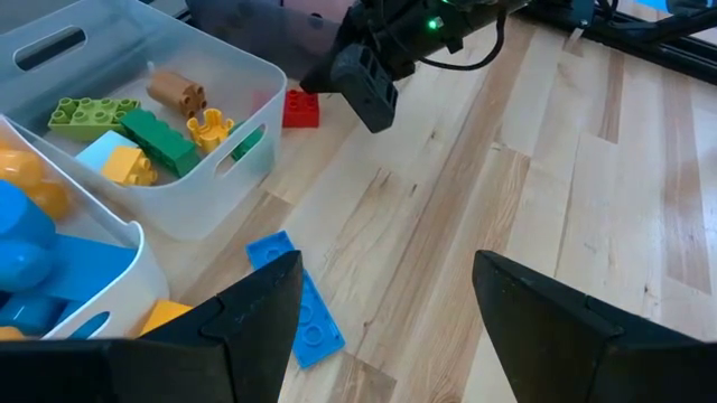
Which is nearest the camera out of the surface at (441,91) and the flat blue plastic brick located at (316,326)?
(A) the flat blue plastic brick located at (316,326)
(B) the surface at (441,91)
A
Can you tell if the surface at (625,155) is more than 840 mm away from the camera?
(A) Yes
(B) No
B
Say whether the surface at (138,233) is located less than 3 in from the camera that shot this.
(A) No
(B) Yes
A
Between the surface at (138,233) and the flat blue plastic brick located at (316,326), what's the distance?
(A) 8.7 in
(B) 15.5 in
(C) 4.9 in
C
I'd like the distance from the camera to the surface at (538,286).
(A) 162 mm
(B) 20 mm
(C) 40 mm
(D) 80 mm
D
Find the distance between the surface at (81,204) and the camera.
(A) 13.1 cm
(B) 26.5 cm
B
